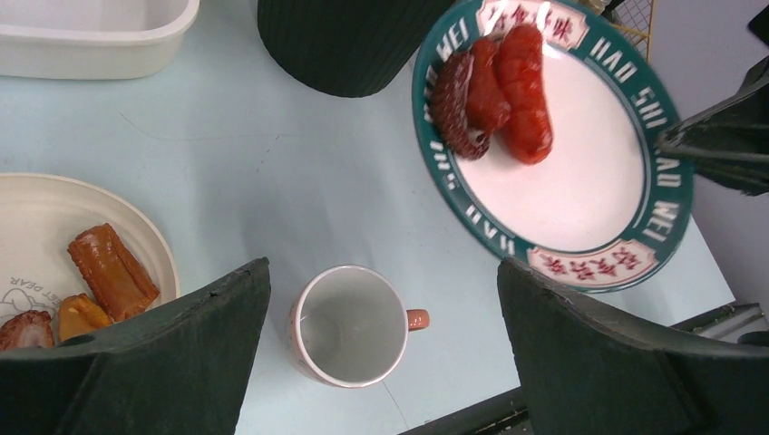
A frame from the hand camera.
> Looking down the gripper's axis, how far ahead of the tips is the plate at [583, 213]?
0.069 m
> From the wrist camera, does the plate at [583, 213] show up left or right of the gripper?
right
